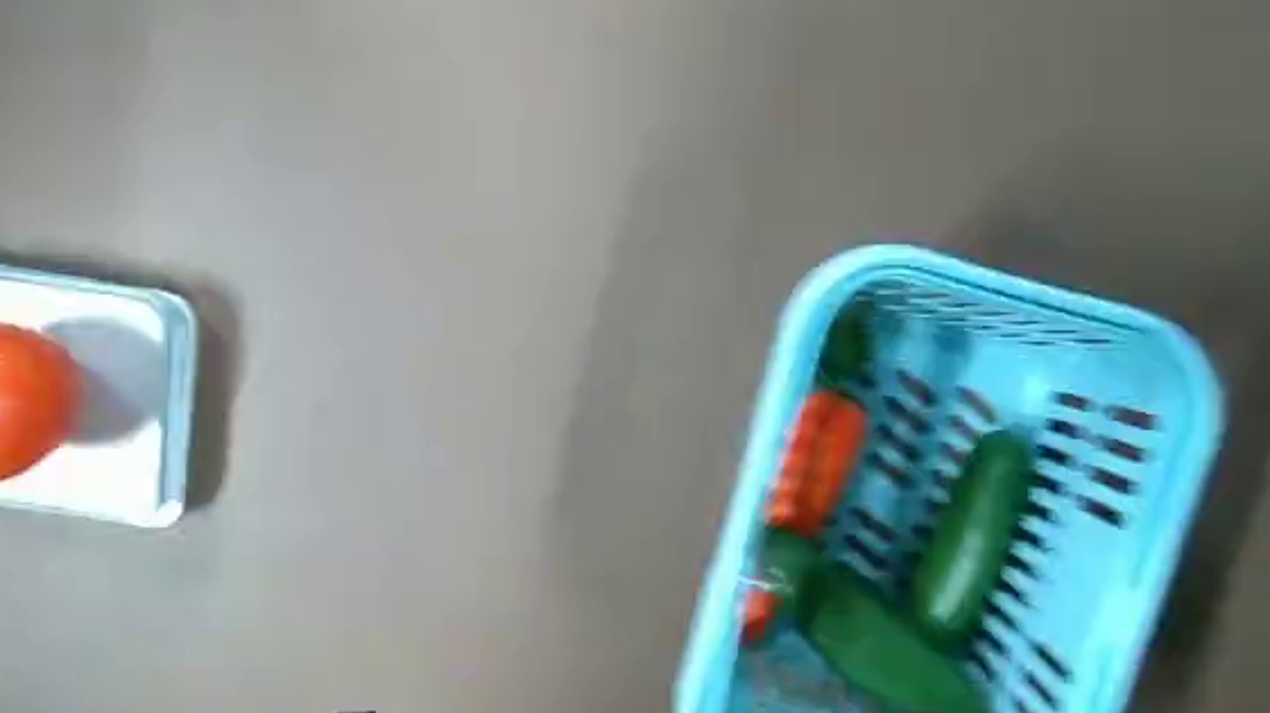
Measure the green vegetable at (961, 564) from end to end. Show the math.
Physical size ≈ 13.1 cm
Endpoints: (929, 636), (1019, 436)
Size in the image = √((1019 − 929)² + (636 − 436)²) = 219 px
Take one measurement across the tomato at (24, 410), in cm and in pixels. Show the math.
Physical size ≈ 7.6 cm
Endpoints: (24, 329), (24, 469)
Size in the image = 469 − 329 = 140 px
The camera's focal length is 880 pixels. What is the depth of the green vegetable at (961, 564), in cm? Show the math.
Distance from the camera = focal length × physical size ÷ size in the image = 880 × 13.1 ÷ 219 = 52.6 cm
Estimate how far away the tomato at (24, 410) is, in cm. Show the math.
Distance from the camera = focal length × physical size ÷ size in the image = 880 × 7.6 ÷ 140 = 47.8 cm
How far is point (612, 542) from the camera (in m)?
0.563
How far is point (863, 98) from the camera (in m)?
0.522
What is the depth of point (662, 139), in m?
0.527
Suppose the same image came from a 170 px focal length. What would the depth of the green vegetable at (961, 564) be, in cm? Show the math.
Distance from the camera = focal length × physical size ÷ size in the image = 170 × 13.1 ÷ 219 = 10.2 cm
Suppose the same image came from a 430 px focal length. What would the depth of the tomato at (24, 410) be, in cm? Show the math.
Distance from the camera = focal length × physical size ÷ size in the image = 430 × 7.6 ÷ 140 = 23.3 cm
